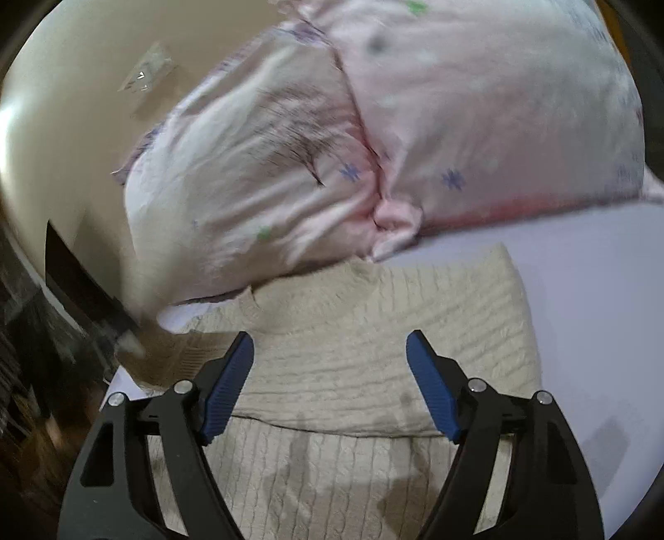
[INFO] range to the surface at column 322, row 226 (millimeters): 309
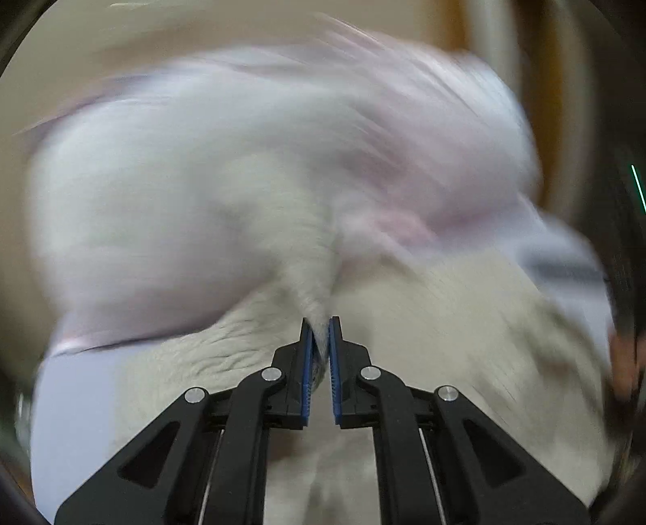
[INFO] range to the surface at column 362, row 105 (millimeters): 280
